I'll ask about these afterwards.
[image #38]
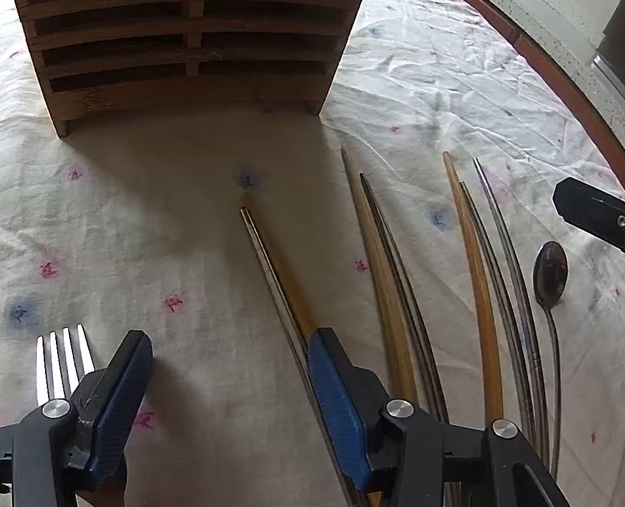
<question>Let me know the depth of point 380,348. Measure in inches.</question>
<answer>5.6 inches</answer>
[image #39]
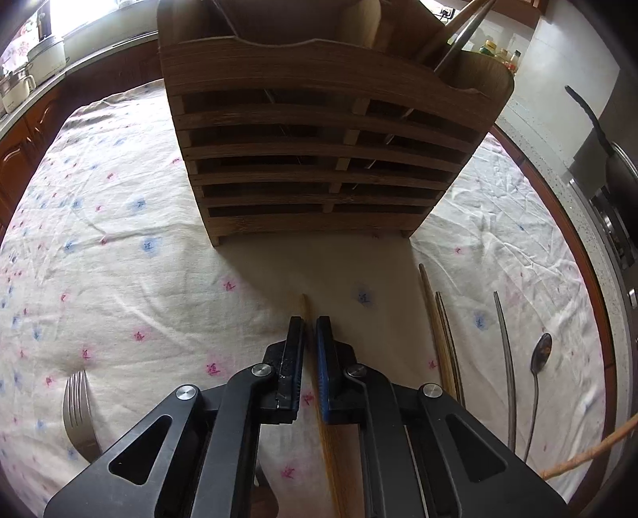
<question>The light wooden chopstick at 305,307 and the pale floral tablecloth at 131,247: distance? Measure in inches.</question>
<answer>4.7 inches</answer>
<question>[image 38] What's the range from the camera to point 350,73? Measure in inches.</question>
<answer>8.9 inches</answer>
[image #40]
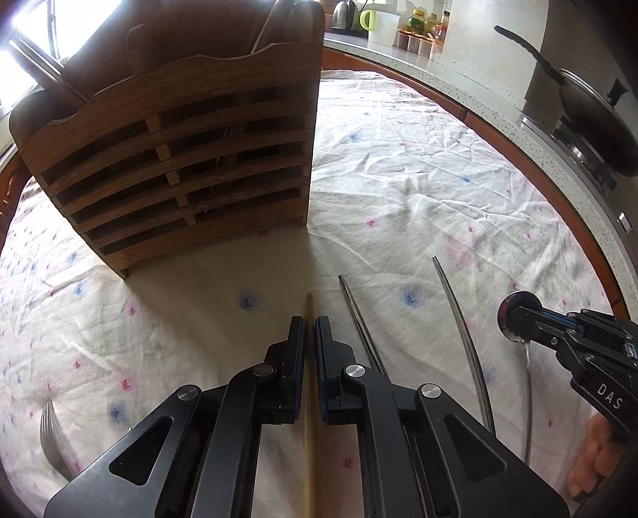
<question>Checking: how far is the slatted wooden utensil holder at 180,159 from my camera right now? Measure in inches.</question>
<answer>3.7 inches</answer>
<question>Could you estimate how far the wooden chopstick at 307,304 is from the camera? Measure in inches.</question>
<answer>5.3 inches</answer>
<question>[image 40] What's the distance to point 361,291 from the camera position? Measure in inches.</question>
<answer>5.5 inches</answer>
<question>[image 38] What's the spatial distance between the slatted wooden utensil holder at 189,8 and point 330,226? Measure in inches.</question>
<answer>4.2 inches</answer>
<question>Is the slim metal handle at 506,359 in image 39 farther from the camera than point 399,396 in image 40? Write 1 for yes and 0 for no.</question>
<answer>1</answer>
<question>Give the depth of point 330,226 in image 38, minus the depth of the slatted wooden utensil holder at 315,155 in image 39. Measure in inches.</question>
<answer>2.4 inches</answer>
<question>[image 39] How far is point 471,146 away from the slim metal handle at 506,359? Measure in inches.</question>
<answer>6.1 inches</answer>
